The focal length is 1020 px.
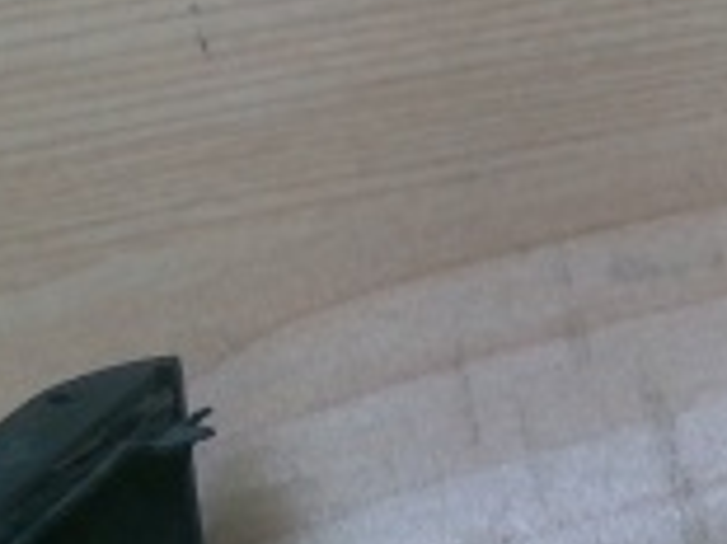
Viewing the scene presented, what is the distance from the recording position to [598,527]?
10.2 centimetres

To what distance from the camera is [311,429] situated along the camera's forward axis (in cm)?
11.2

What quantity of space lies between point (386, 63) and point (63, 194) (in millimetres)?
42

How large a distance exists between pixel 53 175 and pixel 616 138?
68 mm

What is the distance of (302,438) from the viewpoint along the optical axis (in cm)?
11.2

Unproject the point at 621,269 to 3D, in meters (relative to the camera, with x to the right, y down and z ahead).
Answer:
(0.030, 0.000, 0.114)

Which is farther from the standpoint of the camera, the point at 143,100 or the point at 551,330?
the point at 143,100

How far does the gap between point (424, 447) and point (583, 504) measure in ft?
0.059

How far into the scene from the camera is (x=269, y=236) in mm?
123

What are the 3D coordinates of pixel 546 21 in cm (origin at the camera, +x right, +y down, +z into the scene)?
(2.4, -3.2, 13.0)

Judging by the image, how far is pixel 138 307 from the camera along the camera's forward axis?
0.122 m

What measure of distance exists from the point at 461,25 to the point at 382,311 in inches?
1.59

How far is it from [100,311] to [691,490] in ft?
0.226

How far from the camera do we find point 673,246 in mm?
114

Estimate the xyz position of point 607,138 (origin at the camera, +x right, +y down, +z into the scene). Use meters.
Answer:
(0.030, -0.016, 0.121)

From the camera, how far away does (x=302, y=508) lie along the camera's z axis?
0.109 meters

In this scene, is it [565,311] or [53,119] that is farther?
[53,119]

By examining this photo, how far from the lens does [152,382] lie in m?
0.086

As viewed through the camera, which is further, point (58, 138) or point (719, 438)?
point (58, 138)

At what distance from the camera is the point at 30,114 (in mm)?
136

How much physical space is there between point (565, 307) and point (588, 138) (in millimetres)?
23
